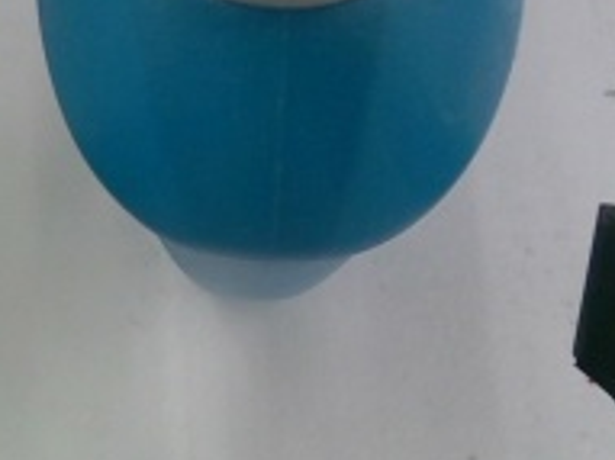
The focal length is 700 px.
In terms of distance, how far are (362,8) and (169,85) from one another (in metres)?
0.019

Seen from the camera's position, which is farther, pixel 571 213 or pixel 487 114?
pixel 571 213

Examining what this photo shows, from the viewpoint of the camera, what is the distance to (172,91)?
0.212ft

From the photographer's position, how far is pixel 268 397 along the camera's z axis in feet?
0.743

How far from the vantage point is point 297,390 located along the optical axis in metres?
0.228

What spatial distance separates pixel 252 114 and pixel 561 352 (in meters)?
0.198

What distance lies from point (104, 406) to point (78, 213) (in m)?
0.064

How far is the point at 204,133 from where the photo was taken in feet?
0.216

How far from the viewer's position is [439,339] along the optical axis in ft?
0.766

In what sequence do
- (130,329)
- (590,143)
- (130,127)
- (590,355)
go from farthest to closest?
(590,143)
(130,329)
(590,355)
(130,127)

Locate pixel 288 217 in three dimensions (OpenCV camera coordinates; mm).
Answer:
(-2, -1, 70)

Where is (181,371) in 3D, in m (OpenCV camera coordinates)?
(-0.041, 0.045, 0.225)

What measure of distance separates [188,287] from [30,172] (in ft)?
0.218

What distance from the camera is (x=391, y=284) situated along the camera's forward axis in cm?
23.4

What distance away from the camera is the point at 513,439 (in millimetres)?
233

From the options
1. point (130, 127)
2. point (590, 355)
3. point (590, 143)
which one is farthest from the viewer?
point (590, 143)

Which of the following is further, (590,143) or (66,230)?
(590,143)

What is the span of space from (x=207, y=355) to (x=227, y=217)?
162 millimetres

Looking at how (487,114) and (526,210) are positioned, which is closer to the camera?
(487,114)

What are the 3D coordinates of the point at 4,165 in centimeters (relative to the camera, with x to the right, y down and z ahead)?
(-10.3, -2.2, 22.5)

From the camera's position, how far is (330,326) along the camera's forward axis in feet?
0.757

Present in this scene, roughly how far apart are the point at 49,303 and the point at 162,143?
174 millimetres

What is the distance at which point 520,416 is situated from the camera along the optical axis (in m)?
0.234
